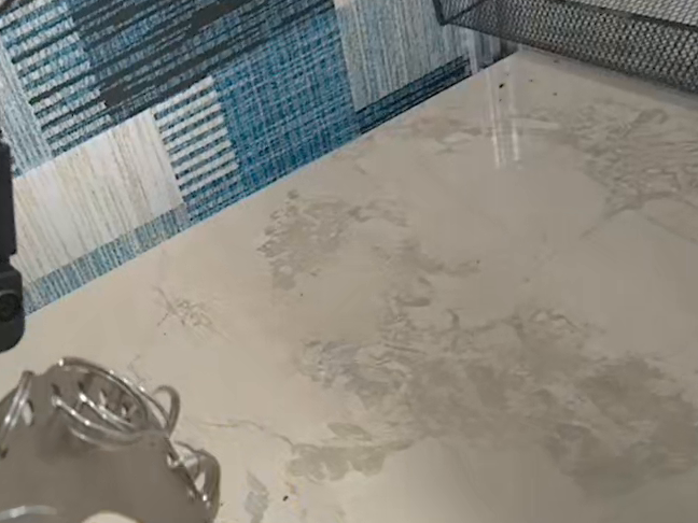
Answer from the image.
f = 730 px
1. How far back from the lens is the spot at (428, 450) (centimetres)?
46.9 centimeters.
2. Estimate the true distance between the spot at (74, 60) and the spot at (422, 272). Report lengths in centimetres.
36.4 centimeters.
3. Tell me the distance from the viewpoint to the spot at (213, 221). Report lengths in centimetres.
71.5 centimeters.
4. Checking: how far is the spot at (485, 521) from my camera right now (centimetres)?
42.9 centimeters.
